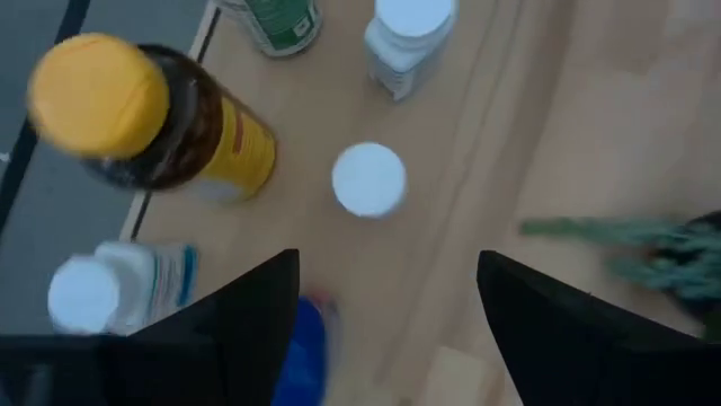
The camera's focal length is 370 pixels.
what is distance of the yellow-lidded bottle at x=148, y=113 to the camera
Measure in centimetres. 13.6
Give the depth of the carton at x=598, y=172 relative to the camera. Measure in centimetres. no carton in this image
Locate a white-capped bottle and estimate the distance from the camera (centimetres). x=368, y=178, 18.6 cm
